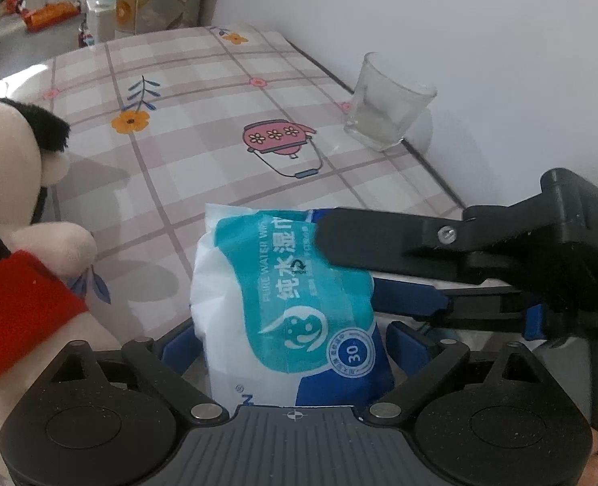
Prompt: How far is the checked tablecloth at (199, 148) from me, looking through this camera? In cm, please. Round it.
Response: 22 centimetres.

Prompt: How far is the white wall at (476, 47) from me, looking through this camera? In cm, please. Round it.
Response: 21 centimetres.

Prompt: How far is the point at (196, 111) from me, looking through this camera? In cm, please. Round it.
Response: 24 centimetres.

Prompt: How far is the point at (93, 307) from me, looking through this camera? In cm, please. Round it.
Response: 14 centimetres.

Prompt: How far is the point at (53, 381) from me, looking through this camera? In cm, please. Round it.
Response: 6 centimetres.

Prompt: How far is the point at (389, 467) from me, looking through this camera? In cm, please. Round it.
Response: 4 centimetres.

